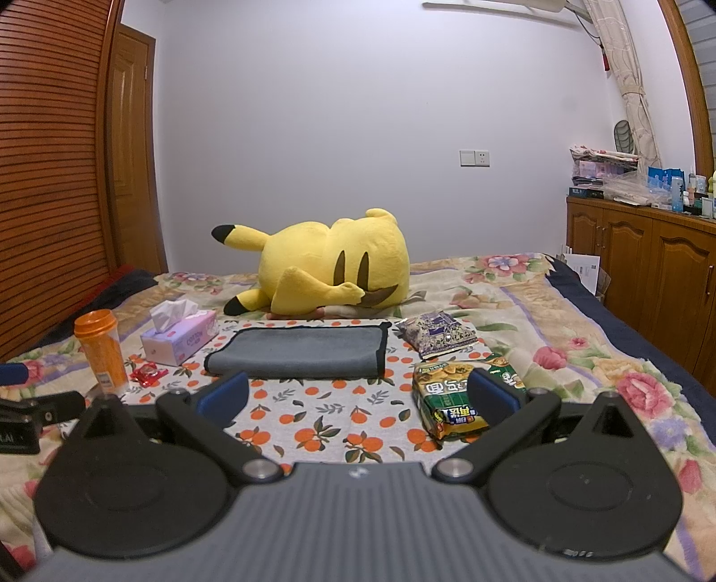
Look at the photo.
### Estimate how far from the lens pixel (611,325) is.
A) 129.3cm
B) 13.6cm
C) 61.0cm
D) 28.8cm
C

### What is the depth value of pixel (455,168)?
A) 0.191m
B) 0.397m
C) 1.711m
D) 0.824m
C

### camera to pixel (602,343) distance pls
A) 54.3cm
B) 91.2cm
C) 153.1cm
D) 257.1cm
A

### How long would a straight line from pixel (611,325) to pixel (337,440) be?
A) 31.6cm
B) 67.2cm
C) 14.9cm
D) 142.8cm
B

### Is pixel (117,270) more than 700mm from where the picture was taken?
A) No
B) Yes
B

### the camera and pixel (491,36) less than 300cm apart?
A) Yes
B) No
A

